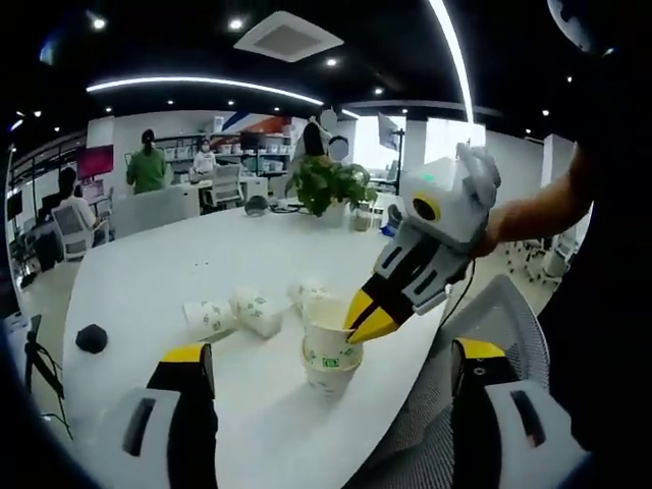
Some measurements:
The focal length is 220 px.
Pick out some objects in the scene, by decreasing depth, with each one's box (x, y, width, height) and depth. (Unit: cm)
- computer monitor: [240, 131, 22, 20], 354.0 cm
- white office chair: [202, 164, 40, 44], 271.0 cm
- computer monitor: [378, 113, 22, 38], 201.7 cm
- black round object: [244, 196, 24, 21], 103.6 cm
- green potted plant: [286, 156, 91, 69], 80.4 cm
- black round object: [413, 199, 24, 22], 15.6 cm

